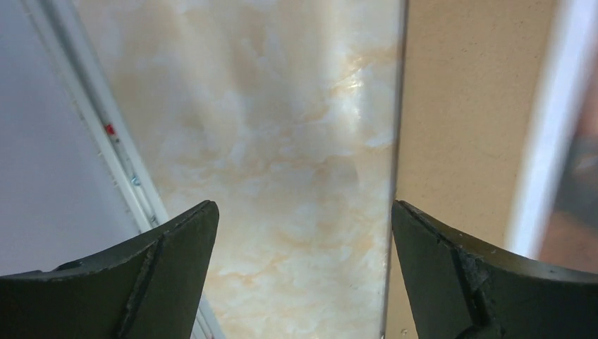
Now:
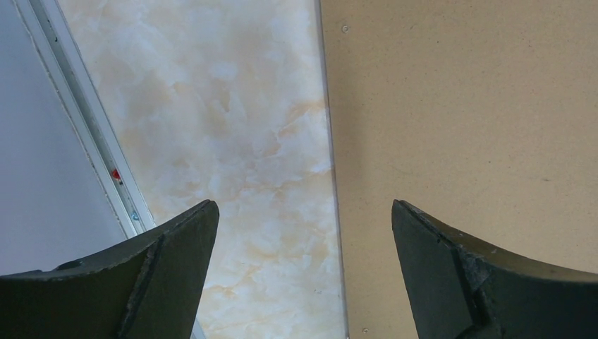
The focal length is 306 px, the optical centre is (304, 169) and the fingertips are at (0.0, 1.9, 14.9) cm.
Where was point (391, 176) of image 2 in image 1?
[470, 159]
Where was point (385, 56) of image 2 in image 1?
out of view
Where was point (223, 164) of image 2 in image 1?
[250, 128]
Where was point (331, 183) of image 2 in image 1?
[389, 162]
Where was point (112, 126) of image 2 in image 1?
[101, 65]
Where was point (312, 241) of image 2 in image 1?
[355, 231]
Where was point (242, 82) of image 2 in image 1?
[284, 15]
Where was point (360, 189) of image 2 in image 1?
[427, 173]
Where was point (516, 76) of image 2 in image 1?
out of view
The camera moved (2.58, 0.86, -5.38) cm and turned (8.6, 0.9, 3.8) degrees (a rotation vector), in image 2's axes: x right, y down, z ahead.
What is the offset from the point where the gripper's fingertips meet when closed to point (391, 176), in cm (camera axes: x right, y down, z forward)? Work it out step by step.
Match in image 1: (470, 159)
Lens distortion: small
With the camera's turn undone = (470, 159) rotated by (-8.6, -0.9, -3.8) degrees = (465, 194)
Parallax in x = 465 - 391 = 74 px
Pixels from centre = 465 - 304 = 161 px
Depth = (focal length * move right - pixels from centre * move ahead) / parallax = (306 * 2.58 - 161 * (-5.38)) / 74 = (789.48 - (-866.18)) / 74 = 1655.66 / 74 = 22.4 cm
Right of the camera = (x - centre x) * depth / focal length = (391 - 304) * 22.4 / 306 = 6.4 cm
Down from the camera = (y - centre y) * depth / focal length = (176 - 169) * 22.4 / 306 = 0.5 cm
From the fingertips = (right, down, depth) - fingertips = (6.4, 0.5, 22.4) - (0.0, 1.9, 14.9) = (6.4, -1.4, 7.5) cm
Between the fingers? no
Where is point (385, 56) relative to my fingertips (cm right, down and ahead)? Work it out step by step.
Match in image 1: out of view, so can't triangulate
Depth by eye ~ 20.2 cm
Right of the camera = (x - centre x) * depth / focal length = (385 - 304) * 20.2 / 306 = 5.3 cm
Down from the camera = (y - centre y) * depth / focal length = (56 - 169) * 20.2 / 306 = -7.5 cm
From the fingertips = (right, down, depth) - fingertips = (5.3, -7.5, 20.2) - (0.0, 1.9, 14.9) = (5.3, -9.4, 5.3) cm
Between the fingers? no
